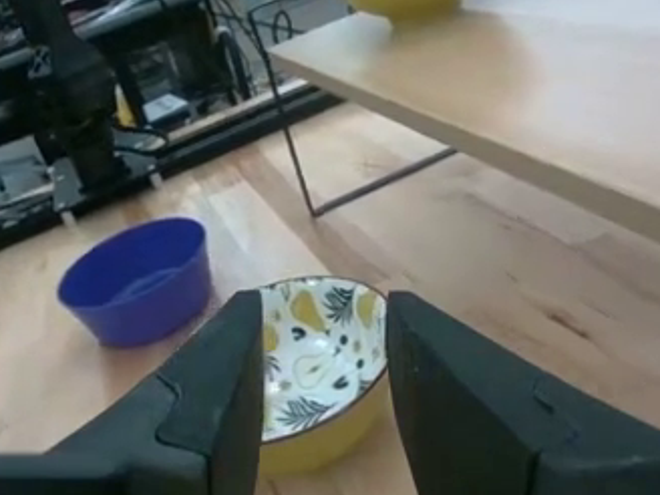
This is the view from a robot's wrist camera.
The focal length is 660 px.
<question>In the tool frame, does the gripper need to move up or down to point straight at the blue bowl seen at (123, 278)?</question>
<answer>down</answer>
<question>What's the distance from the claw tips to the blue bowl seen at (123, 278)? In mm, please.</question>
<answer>449</answer>
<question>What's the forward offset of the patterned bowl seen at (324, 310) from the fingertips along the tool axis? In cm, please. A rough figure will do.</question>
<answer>22</answer>
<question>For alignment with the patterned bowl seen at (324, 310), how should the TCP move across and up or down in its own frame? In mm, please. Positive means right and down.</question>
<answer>24, 130</answer>
